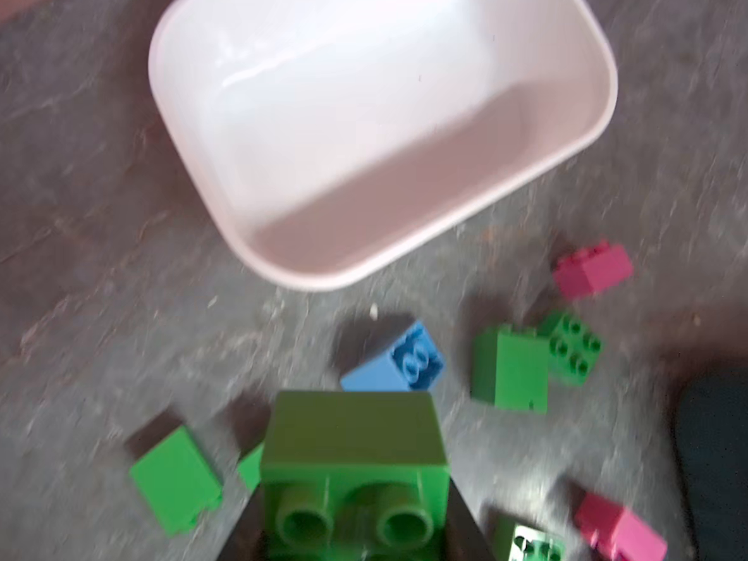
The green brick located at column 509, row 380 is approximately 4 cm in width.
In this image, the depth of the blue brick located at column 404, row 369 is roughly 23 cm.
